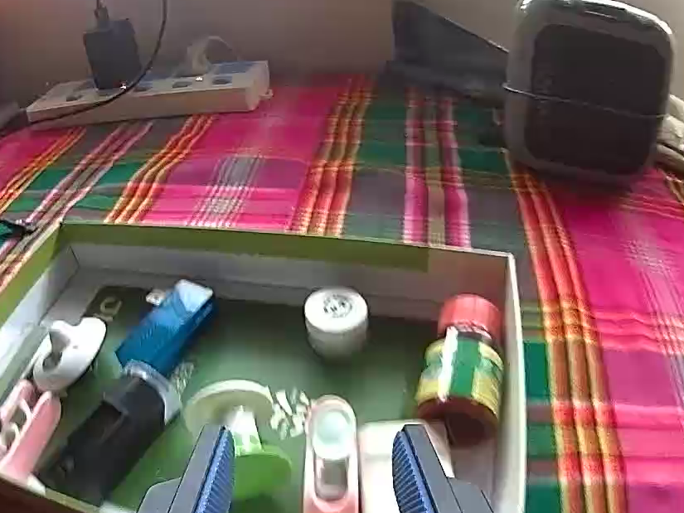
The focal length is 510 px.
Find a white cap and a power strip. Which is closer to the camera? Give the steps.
White cap: at (332, 311), depth ≈ 21.9 cm
Power strip: at (230, 86), depth ≈ 41.9 cm
Compare the depths: 21.9 < 41.9
Answer: white cap
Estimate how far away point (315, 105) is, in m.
0.43
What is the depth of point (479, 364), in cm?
18.0
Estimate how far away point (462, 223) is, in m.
0.29
